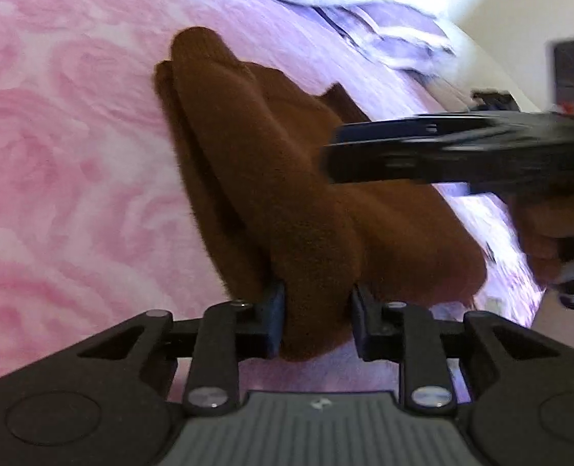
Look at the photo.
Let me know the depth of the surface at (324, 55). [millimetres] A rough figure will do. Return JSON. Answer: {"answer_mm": 630}
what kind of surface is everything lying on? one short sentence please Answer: it's a soft surface covered in pink patterned bedding, which looks like a bed.
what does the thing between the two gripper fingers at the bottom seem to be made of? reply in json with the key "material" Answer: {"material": "fabric"}
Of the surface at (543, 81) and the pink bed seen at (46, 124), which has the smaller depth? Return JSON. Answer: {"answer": "pink bed seen at (46, 124)"}
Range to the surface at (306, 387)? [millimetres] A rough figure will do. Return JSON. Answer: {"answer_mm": 172}
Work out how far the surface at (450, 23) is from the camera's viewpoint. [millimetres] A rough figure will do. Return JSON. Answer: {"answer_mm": 1203}
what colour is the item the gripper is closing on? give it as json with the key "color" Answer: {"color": "brown"}
